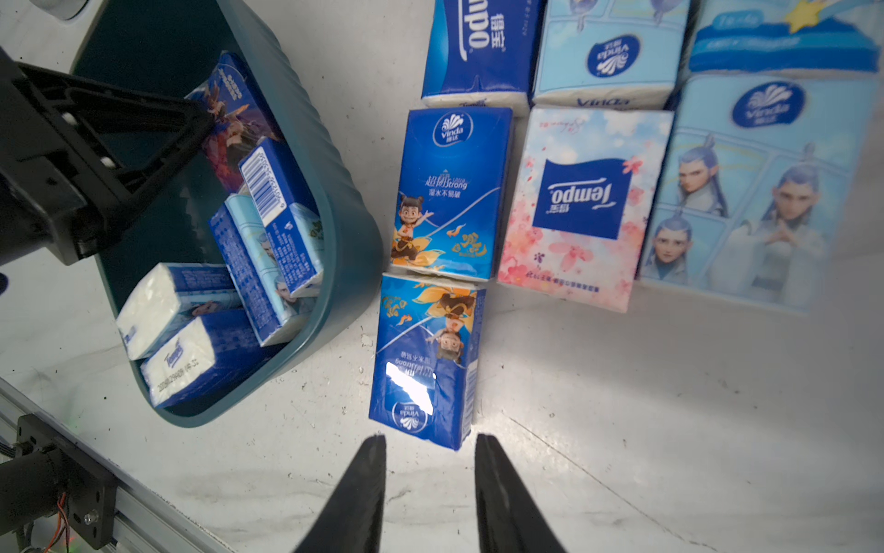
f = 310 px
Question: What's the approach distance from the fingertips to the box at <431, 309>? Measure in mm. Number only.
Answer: 63

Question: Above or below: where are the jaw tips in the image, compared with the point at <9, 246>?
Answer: below

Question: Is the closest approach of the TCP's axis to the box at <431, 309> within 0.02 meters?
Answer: yes

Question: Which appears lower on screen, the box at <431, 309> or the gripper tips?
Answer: the gripper tips

